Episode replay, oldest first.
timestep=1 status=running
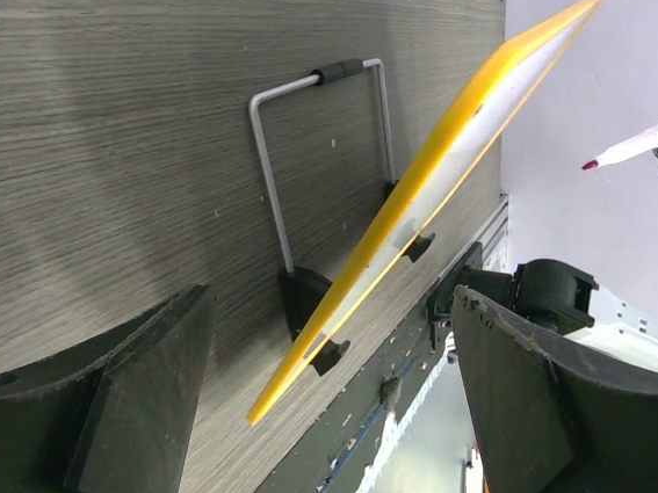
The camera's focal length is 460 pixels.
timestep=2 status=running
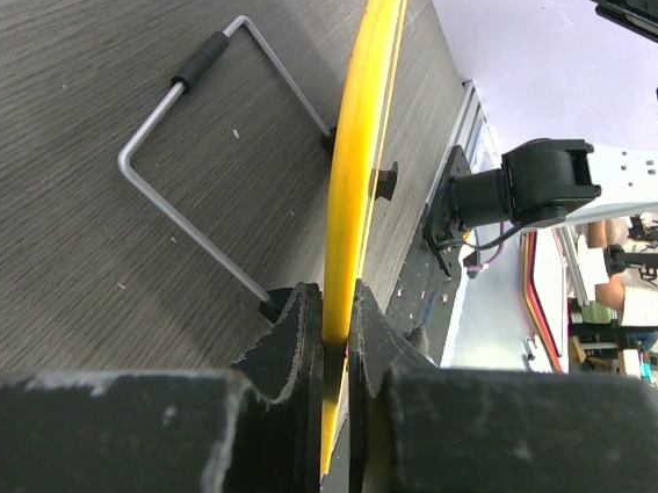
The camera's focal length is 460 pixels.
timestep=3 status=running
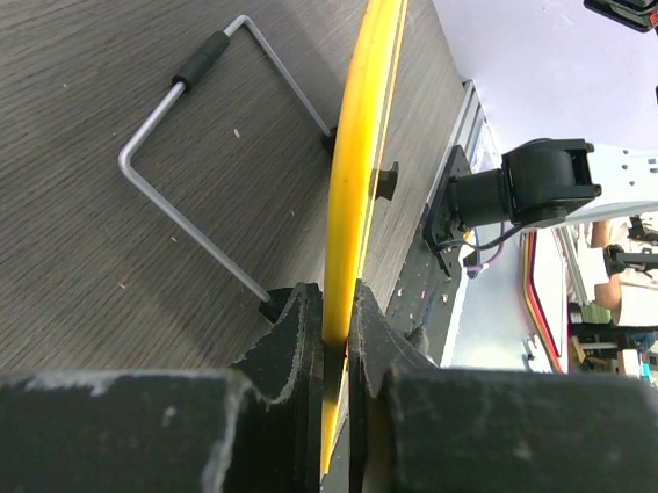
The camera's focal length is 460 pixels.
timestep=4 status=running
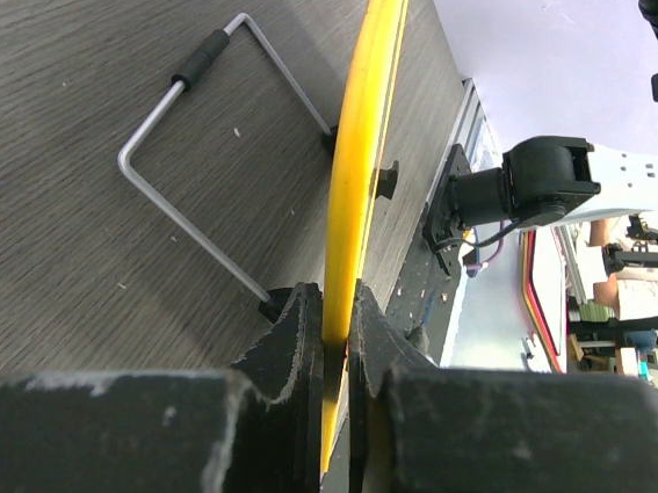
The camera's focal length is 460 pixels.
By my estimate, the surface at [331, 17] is 38.1 cm from the camera.
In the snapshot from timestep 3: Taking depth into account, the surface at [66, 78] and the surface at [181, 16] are 8.6 cm apart.
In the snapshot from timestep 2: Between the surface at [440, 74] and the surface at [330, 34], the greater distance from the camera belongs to the surface at [440, 74].
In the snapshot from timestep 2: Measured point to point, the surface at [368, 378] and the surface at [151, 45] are 22.0 cm apart.
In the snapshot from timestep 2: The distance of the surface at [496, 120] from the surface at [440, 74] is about 18.4 cm.
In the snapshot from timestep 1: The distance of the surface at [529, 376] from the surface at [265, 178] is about 19.0 cm.
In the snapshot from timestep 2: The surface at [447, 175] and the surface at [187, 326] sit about 40.2 cm from each other.
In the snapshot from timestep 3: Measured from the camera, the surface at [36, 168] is 17.6 cm away.
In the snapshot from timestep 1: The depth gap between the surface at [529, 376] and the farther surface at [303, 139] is 19.0 cm.
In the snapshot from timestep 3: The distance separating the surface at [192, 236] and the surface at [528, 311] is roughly 73.1 cm.
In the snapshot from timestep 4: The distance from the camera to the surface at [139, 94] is 21.4 cm.
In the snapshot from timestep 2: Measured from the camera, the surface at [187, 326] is 22.1 cm away.
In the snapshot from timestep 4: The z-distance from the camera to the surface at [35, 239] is 16.8 cm.
